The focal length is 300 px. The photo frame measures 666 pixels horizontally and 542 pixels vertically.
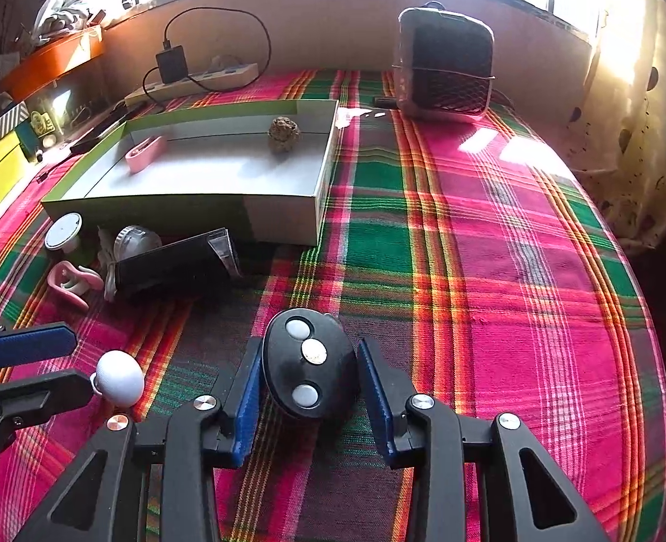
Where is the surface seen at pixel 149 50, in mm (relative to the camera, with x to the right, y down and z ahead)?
(-375, -469, 405)

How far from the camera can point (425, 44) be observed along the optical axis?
0.224m

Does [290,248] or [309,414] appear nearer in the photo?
[309,414]

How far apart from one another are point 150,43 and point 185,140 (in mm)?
427

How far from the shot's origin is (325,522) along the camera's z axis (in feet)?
0.271

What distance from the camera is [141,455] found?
57 millimetres

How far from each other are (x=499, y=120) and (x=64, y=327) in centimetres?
49.7

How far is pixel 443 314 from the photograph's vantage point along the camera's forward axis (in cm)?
14.1

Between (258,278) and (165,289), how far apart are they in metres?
0.050

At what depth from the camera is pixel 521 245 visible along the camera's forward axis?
0.173m

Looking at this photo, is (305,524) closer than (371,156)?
Yes

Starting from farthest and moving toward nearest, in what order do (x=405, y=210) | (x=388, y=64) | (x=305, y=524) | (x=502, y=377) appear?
(x=388, y=64) → (x=405, y=210) → (x=502, y=377) → (x=305, y=524)

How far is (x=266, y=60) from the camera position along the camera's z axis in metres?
0.451

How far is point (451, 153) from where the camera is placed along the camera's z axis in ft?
0.808

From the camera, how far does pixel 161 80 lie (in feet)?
1.521

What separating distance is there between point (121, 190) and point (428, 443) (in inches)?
11.20

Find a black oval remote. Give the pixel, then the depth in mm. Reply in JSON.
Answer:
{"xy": [310, 365], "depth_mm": 109}

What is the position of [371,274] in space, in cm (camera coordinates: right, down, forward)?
(2.0, 0.2, 15.6)
